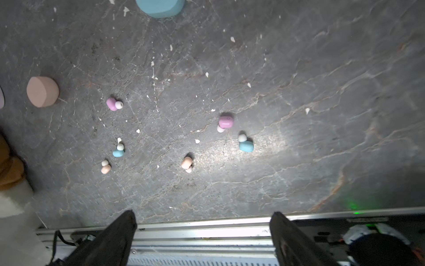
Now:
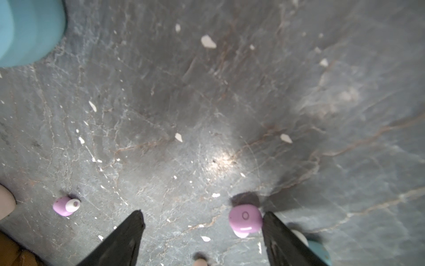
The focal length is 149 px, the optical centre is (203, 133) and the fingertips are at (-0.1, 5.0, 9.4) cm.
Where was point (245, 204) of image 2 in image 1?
[225, 117]
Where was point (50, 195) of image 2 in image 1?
[98, 97]
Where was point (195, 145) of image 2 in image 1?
[212, 80]
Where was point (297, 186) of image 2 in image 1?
[248, 109]
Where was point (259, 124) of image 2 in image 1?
[241, 76]
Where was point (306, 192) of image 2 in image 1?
[251, 113]
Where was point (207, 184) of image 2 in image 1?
[210, 103]
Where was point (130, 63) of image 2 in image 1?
[200, 35]
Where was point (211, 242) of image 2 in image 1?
[199, 143]
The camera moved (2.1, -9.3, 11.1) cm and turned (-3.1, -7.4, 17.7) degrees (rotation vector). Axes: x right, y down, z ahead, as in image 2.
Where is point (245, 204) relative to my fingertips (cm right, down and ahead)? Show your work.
In image 1: (225, 117)
Lens distortion: small
Corrected for the turn = (225, 117) rotated by (3.1, 7.4, -17.7) degrees = (238, 99)
Disparity in y = 99 − 204 = -105 px
Pixels from centre = 99 − 133 = -34 px
Depth = (focal length × move down − pixels from centre × move ahead) ÷ disparity = (149 × (-9.3) − (-34) × 11.1) ÷ (-105) = (-1385.7 − (-377.4)) ÷ (-105) = -1008.3 ÷ (-105) = 9.6 cm
Right of the camera ≈ 2.7 cm
Down from the camera ≈ 4.3 cm
Offset = (right, down, depth) − fingertips = (2.7, 4.3, 9.6) − (-0.1, 5.0, 9.4) = (2.8, -0.7, 0.2) cm
Between the fingers? maybe
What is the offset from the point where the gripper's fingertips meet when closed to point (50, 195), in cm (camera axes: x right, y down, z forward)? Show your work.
In image 1: (98, 97)
Lens distortion: small, but non-square pixels can throw off triangulation
Depth by eye ≈ 18.3 cm
Right of the camera ≈ -18.8 cm
Down from the camera ≈ 7.2 cm
Offset = (right, down, depth) − fingertips = (-18.8, 7.2, 18.3) − (-0.1, 5.0, 9.4) = (-18.7, 2.2, 8.9) cm
Between the fingers? no
